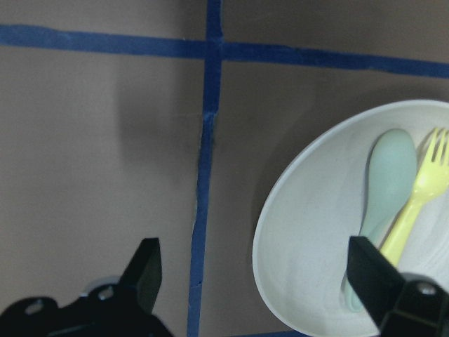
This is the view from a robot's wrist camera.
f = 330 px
Pushing it away from the image centre, which direction does the fork at pixel (431, 184) go: right or left?
Answer: Right.
If the gripper and the fork at pixel (431, 184) were listed in the camera's left-to-right order, would the fork at pixel (431, 184) come last?
Answer: Yes.
